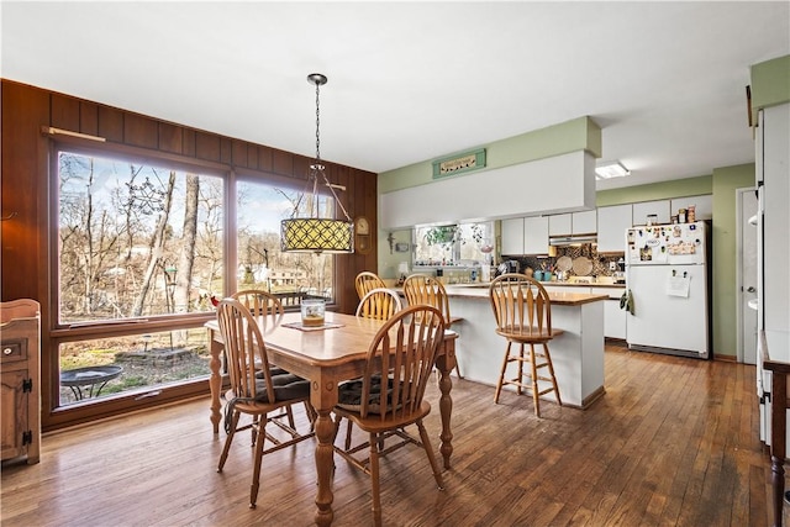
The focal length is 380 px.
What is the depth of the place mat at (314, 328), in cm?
246.6
